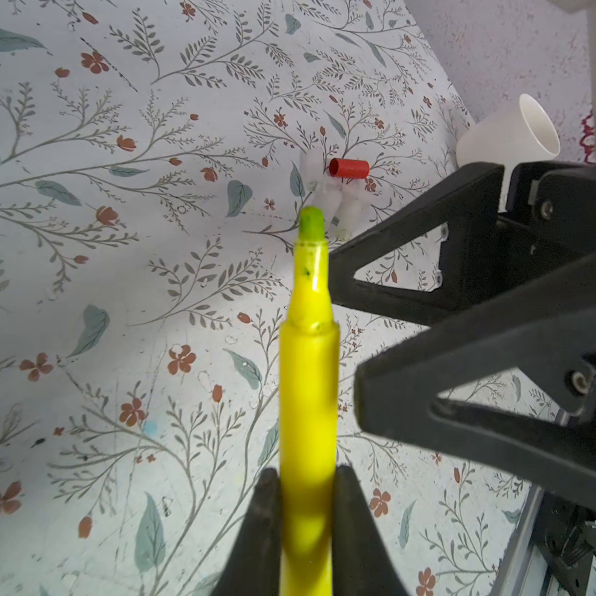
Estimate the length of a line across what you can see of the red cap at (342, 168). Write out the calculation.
Actual span ≈ 4.2 cm
Endpoints: (327, 167), (369, 171)
Span in pixels = √((369 − 327)² + (171 − 167)²) = 42 px
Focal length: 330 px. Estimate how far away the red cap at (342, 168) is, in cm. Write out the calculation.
Depth = focal length × actual span / span in pixels = 330 × 4.2 / 42 = 33.0 cm
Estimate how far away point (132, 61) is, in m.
0.246
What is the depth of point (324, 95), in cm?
34.8
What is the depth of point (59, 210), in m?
0.193
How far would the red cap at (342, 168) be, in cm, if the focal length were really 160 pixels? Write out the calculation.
Depth = focal length × actual span / span in pixels = 160 × 4.2 / 42 = 16.0 cm
